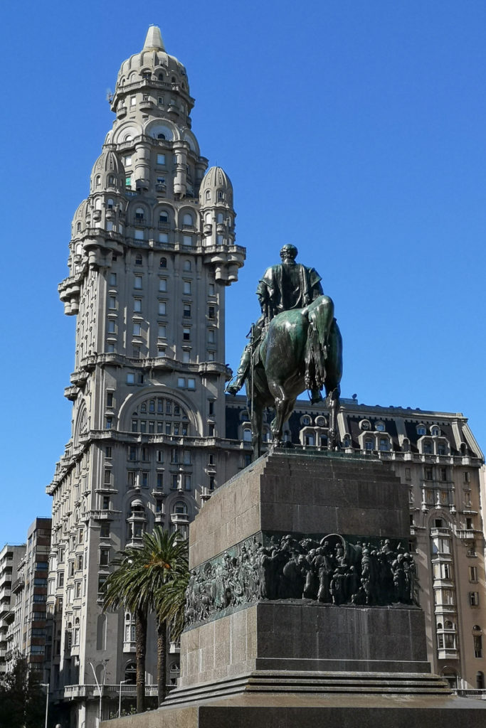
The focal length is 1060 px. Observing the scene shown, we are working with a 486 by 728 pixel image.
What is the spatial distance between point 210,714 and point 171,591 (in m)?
43.7

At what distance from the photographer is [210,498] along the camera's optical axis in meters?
30.3

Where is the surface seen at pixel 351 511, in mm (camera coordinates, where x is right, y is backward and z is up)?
(2653, -25734, -3599)

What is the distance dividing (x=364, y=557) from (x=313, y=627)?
84.7 inches

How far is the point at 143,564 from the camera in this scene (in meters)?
71.5

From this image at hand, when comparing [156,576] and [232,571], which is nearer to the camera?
[232,571]

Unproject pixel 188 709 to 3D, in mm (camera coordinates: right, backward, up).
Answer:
(-1149, -22438, -7356)

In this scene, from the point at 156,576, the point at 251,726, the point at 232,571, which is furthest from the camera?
the point at 156,576

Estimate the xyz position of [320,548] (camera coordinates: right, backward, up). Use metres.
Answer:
(1.85, -25.12, -4.39)

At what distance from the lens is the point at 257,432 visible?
30844mm

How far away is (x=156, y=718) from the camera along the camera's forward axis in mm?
25922

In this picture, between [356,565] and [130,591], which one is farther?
[130,591]

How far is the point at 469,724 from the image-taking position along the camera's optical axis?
73.6ft

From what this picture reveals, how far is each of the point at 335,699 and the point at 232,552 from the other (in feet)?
16.8

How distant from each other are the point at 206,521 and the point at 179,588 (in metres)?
35.9

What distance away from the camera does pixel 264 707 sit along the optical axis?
21812 millimetres

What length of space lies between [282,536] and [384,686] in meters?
4.11

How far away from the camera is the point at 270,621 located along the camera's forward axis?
24.1 meters

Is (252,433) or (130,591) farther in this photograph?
(130,591)

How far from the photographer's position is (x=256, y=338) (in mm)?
31125

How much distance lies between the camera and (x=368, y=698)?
2312cm

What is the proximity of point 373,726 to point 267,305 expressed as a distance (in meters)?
12.9

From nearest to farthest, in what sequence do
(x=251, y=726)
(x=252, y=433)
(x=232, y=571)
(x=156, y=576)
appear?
(x=251, y=726) < (x=232, y=571) < (x=252, y=433) < (x=156, y=576)
